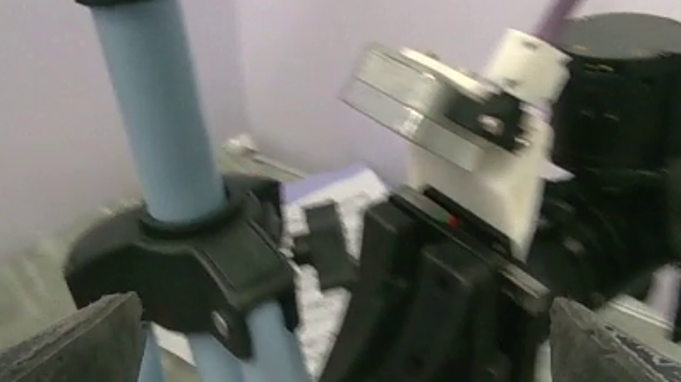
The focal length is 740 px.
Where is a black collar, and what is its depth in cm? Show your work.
Pixel: (196, 271)
Endpoints: (75, 301), (285, 257)
Size in the image = sqrt((285 - 75)**2 + (301 - 257)**2) = 215 px
Physical size ~ 5.6 cm
Distance = focal length * physical size / size in the image = 740 * 5.6 / 215 = 19.3 cm
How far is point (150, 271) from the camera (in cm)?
17.9
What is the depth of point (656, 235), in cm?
30.5
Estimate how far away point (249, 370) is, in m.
0.18
